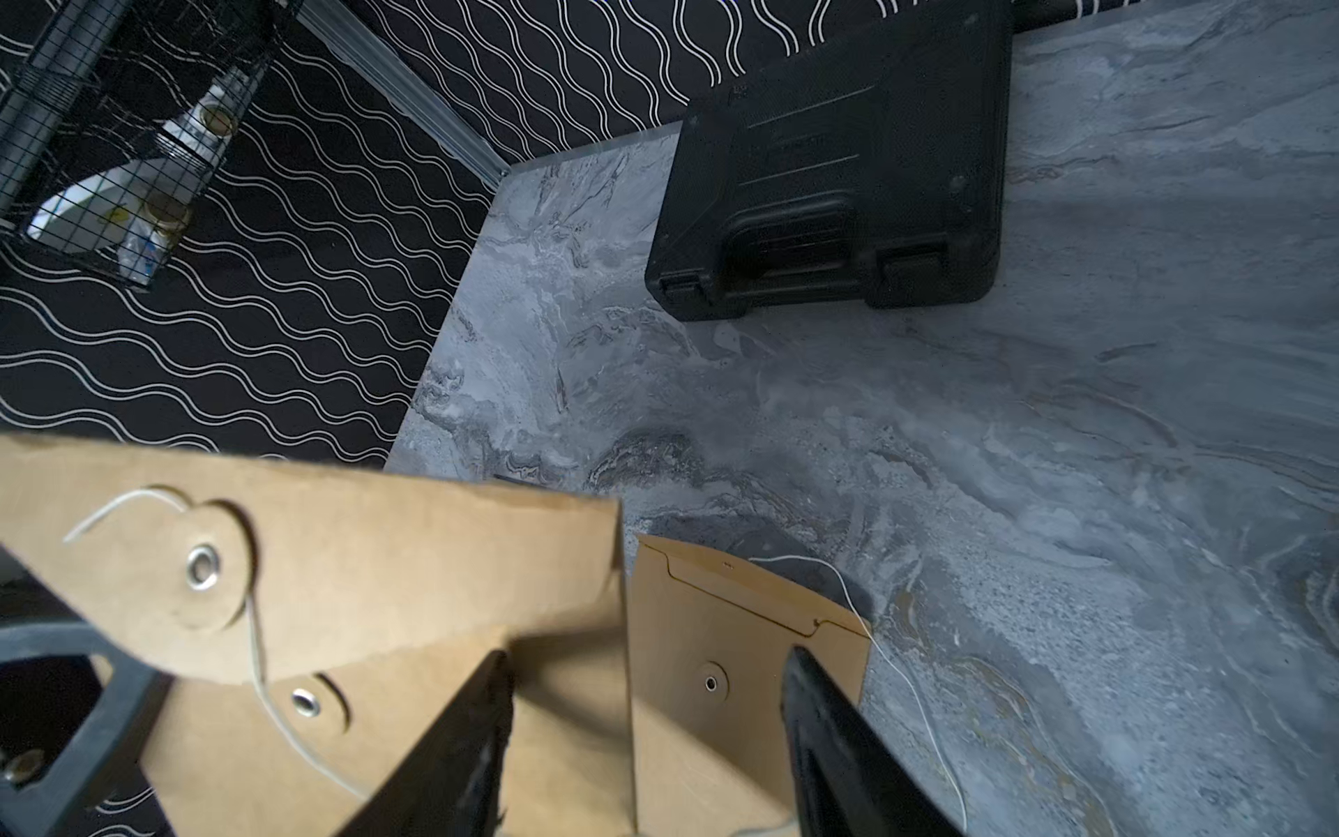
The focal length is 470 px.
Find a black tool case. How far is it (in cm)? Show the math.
Position in the image: (834, 193)
Edge pixels: (672, 169), (1004, 147)
Size in pixels = √((1004 − 672)² + (169 − 147)²) = 333 px
True size ≈ 23.3 cm
Distance = focal length × true size ÷ size in pixels = 470 × 23.3 ÷ 333 = 32.9 cm
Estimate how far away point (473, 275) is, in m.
0.678
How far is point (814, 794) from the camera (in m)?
0.080
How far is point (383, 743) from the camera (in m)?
0.114
